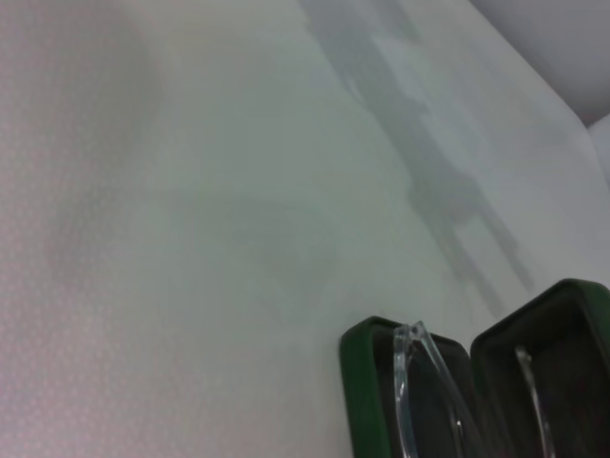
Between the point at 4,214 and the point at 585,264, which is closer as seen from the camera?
the point at 4,214

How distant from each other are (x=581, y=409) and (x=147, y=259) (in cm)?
15.9

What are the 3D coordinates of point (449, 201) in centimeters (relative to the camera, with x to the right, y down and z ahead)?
(9.2, -1.7, 38.1)

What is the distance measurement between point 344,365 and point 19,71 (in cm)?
15.8

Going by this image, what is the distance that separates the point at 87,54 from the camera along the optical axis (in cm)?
23.1

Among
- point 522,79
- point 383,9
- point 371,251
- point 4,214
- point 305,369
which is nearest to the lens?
point 4,214

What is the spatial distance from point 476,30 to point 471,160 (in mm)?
224

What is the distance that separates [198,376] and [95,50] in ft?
0.430

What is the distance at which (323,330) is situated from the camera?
0.246 m

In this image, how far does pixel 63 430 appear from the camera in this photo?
0.160m

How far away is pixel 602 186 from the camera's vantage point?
64.1cm

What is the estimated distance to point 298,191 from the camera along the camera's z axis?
0.279 metres

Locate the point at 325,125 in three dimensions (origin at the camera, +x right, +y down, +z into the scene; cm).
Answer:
(1.1, -5.6, 32.4)

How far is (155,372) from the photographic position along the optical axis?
0.610ft

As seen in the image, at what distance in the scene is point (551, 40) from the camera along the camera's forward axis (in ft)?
2.154

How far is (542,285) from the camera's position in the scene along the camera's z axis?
41.6 centimetres

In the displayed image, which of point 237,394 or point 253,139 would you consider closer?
point 237,394

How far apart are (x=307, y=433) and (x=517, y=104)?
1.510 feet

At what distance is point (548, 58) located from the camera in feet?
2.207

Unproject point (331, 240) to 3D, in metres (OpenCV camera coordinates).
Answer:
(0.012, 0.005, 0.278)

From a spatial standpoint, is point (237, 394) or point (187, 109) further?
point (187, 109)

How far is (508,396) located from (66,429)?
15.9 cm

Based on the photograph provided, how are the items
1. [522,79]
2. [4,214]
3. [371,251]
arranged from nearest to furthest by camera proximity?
[4,214] < [371,251] < [522,79]
